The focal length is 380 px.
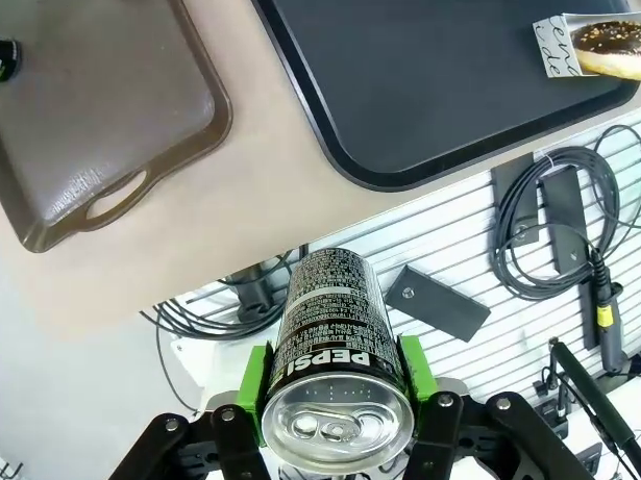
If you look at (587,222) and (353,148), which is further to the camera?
(587,222)

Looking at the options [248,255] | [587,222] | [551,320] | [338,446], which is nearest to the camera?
[338,446]

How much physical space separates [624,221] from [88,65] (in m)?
0.74

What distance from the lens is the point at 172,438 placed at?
0.291 ft

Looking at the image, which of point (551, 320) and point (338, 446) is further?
point (551, 320)

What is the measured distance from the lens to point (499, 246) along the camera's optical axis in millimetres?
466

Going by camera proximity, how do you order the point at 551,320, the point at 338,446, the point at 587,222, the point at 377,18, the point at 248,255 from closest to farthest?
the point at 338,446, the point at 377,18, the point at 248,255, the point at 587,222, the point at 551,320

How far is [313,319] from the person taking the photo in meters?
0.13

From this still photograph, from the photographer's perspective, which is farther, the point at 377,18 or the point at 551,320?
the point at 551,320

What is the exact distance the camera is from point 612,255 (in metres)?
0.48

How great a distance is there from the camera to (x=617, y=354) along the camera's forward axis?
49.5cm

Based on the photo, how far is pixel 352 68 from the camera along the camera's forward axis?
280mm

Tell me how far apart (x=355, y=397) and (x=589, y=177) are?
525mm

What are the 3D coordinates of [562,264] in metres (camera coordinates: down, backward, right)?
(0.036, -0.481, 0.358)

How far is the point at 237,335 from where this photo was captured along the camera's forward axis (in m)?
0.50

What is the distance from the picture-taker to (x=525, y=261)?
0.49 metres

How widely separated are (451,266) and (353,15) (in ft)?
1.16

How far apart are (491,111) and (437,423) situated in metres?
0.28

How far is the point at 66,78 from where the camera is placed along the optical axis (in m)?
0.28

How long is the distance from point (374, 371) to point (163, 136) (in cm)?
28.2

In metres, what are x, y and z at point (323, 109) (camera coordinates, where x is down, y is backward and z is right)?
(-0.105, -0.292, 0.003)

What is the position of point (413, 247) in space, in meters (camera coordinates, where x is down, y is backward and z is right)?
(0.009, -0.490, 0.123)

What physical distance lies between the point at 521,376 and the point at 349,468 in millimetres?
602
